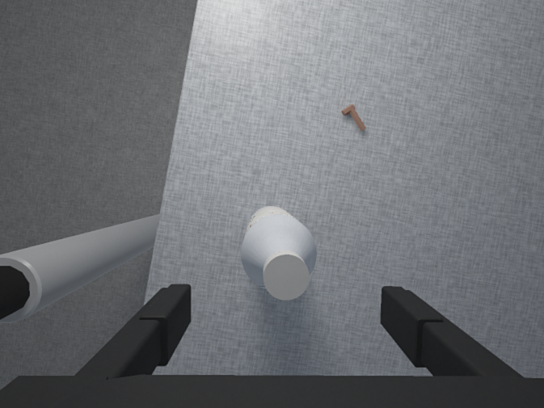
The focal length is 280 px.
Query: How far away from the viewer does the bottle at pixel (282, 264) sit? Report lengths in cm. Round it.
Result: Looks like 18 cm.
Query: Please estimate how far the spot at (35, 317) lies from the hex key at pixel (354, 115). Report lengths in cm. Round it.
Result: roughly 142 cm
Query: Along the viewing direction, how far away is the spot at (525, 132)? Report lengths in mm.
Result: 407 mm.
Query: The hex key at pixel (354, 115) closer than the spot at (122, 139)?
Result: yep
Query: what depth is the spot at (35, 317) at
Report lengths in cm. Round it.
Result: It's about 114 cm away.
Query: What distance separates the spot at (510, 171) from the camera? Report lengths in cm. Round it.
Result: Estimated at 41 cm.
